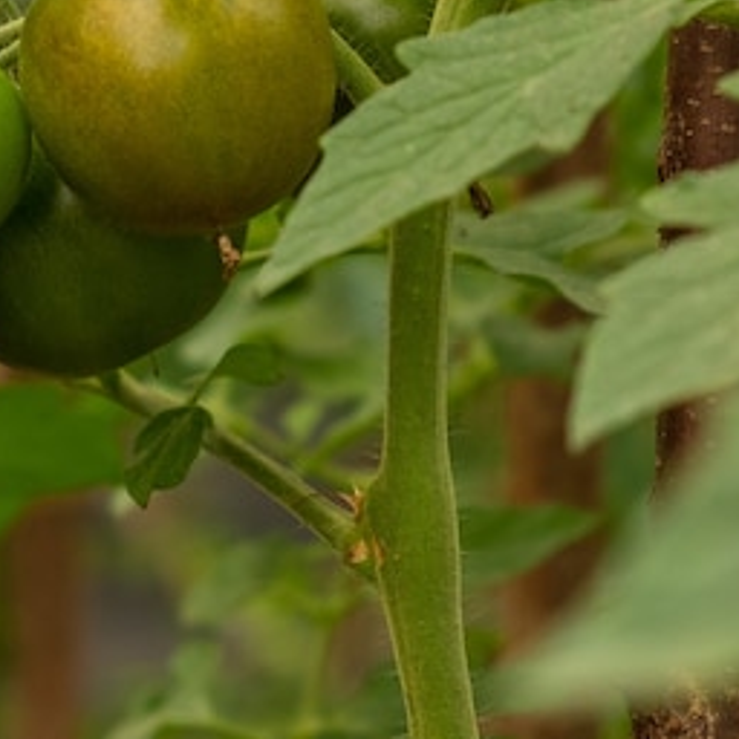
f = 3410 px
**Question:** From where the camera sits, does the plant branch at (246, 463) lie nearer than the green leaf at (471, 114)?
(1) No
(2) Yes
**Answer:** 1

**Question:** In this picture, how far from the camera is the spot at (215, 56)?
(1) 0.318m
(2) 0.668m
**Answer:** 2

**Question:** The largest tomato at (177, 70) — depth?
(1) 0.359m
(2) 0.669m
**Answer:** 2

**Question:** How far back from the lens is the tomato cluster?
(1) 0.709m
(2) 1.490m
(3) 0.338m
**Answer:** 1

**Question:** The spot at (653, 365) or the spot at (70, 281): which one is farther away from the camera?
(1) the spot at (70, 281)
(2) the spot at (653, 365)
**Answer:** 1

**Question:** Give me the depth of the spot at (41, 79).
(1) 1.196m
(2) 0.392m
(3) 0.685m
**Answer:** 3

